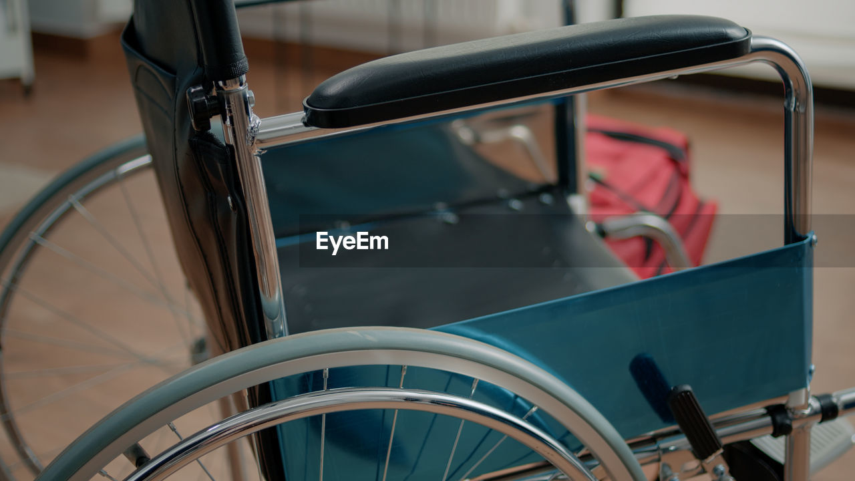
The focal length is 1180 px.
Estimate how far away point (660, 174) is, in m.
1.633
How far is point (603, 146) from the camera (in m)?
1.724
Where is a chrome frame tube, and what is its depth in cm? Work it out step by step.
Position in the image: (255, 198)
Endpoints: (232, 81), (280, 335)
Size in pixels = sqrt((280 - 232)^2 + (335 - 81)^2) = 258 px
Physical size ≈ 16.0 cm
Distance from the camera = focal length * physical size / size in pixels = 1180 * 16.0 / 258 = 73.2 cm
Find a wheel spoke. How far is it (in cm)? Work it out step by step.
Position in the image: (100, 271)
Endpoints: (30, 235), (187, 314)
Size in pixels = sqrt((187 - 30)^2 + (314 - 235)^2) = 176 px
Physical size ≈ 17.9 cm
Distance from the camera = focal length * physical size / size in pixels = 1180 * 17.9 / 176 = 120.0 cm
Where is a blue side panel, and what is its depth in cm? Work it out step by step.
Position in the image: (592, 357)
Endpoints: (284, 455), (811, 301)
Size in pixels = sqrt((811 - 284)^2 + (455 - 301)^2) = 549 px
Physical size ≈ 38.5 cm
Distance from the camera = focal length * physical size / size in pixels = 1180 * 38.5 / 549 = 82.8 cm
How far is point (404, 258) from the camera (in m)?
1.061
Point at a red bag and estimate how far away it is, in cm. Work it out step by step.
Position in the image: (644, 188)
Endpoints: (604, 117), (695, 264)
Size in pixels = sqrt((695 - 604)^2 + (264 - 117)^2) = 173 px
Physical size ≈ 23.7 cm
Distance from the camera = focal length * physical size / size in pixels = 1180 * 23.7 / 173 = 161.7 cm
